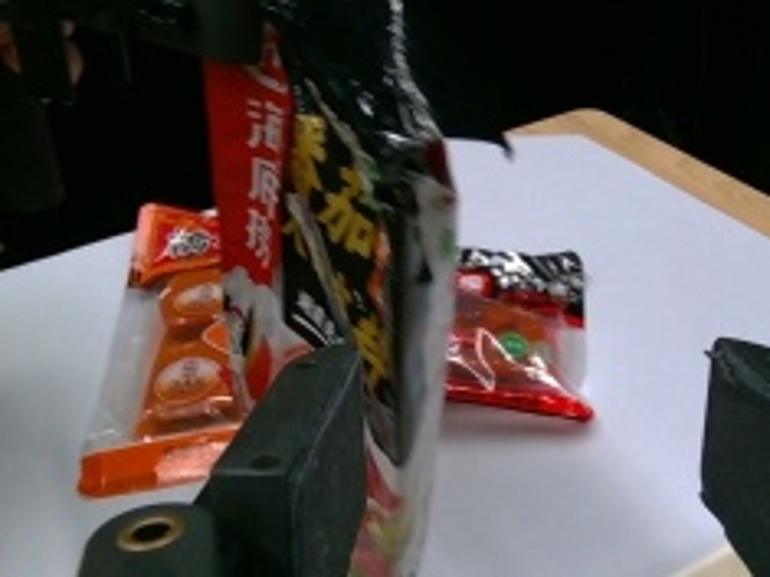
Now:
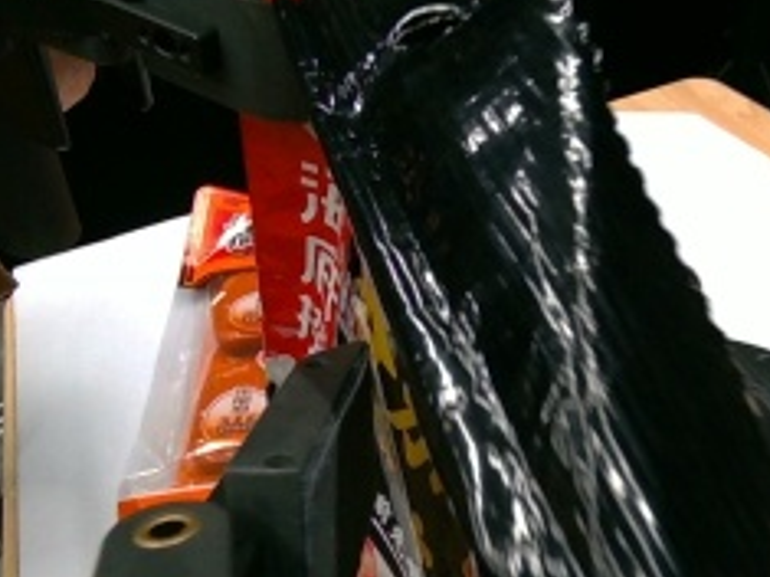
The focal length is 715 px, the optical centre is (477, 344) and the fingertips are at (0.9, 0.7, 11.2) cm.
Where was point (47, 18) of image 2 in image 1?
out of view
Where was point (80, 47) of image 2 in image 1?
[93, 19]
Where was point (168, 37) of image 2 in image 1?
[159, 8]
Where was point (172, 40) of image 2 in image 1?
[161, 10]
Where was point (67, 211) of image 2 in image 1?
[52, 174]
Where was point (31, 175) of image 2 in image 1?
[28, 147]
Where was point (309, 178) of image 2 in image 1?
[254, 111]
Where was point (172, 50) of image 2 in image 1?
[162, 17]
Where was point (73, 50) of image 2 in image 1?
[84, 27]
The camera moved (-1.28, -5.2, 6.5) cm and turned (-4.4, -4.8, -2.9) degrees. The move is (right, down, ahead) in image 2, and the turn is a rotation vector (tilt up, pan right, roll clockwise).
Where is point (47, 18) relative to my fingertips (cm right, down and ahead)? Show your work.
Same point in image 1: out of view, so can't triangulate
Estimated depth ≈ 13.1 cm
Right of the camera = (x − centre x) × depth ÷ focal length = (47 − 477) × 13.1 ÷ 715 = -7.9 cm
Down from the camera = (y − centre y) × depth ÷ focal length = (18 − 344) × 13.1 ÷ 715 = -6.0 cm
Offset = (right, down, depth) − fingertips = (-7.9, -6.0, 13.1) − (0.9, 0.7, 11.2) = (-8.8, -6.7, 1.9) cm
Would the fingertips close on that exact spot? no
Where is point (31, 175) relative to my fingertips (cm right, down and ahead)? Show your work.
Same point in image 1: (28, 147)
Lens distortion: small
Corrected for the turn = (28, 147) rotated by (4.4, 4.8, 2.9) degrees = (109, 77)
Disparity in y = 77 − 175 = -98 px
Pixels from centre = 77 − 344 = -267 px
Depth = (focal length × move down − pixels from centre × move ahead) ÷ disparity = (715 × (-5.2) − (-267) × 6.5) ÷ (-98) = (-3718 − (-1735.5)) ÷ (-98) = -1982.5 ÷ (-98) = 20.2 cm
Right of the camera = (x − centre x) × depth ÷ focal length = (31 − 477) × 20.2 ÷ 715 = -12.6 cm
Down from the camera = (y − centre y) × depth ÷ focal length = (175 − 344) × 20.2 ÷ 715 = -4.8 cm
Offset = (right, down, depth) − fingertips = (-12.6, -4.8, 20.2) − (0.9, 0.7, 11.2) = (-13.5, -5.5, 9.0) cm
Would the fingertips close on that exact spot? no
